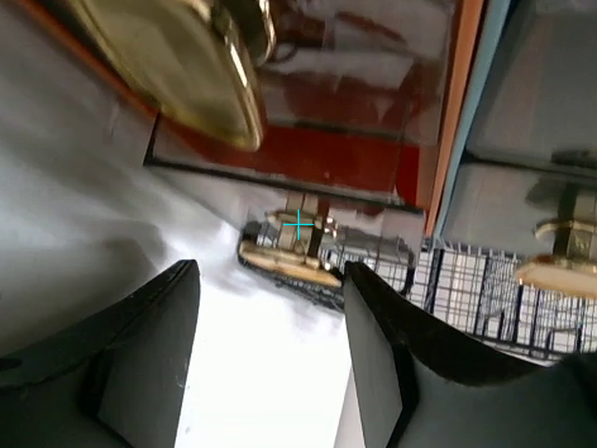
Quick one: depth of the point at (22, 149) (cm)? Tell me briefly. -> I'd estimate 9.1 cm.
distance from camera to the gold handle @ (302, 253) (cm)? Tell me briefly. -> It's roughly 15.2 cm from the lens.
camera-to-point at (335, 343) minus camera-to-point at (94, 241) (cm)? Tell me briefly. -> Roughly 43.6 cm.
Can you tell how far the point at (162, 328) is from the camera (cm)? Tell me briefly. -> Looks like 10.7 cm.
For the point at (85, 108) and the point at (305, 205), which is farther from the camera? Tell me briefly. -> That's the point at (305, 205).
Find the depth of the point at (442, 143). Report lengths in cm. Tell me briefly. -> 9.7 cm.
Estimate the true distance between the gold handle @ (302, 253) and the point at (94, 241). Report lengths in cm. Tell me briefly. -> Approximately 6.1 cm.
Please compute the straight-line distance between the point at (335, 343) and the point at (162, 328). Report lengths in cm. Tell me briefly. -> About 46.4 cm.
